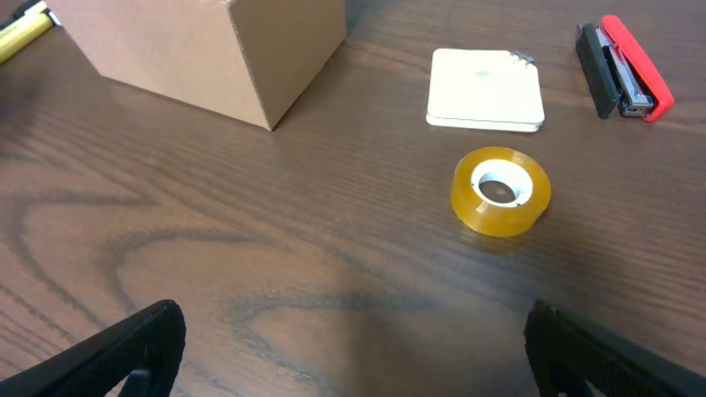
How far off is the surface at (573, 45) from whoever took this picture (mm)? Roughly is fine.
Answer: 307 millimeters
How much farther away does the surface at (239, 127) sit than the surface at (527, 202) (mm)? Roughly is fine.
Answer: 74 millimeters
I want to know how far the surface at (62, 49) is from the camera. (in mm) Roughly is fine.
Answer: 359 millimeters
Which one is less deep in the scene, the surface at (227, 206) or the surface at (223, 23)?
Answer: the surface at (223, 23)
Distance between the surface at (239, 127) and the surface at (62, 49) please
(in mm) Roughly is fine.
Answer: 240 millimeters
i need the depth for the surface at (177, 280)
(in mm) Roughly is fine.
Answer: 212 millimeters
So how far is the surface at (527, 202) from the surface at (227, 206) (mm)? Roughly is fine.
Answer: 187 millimeters
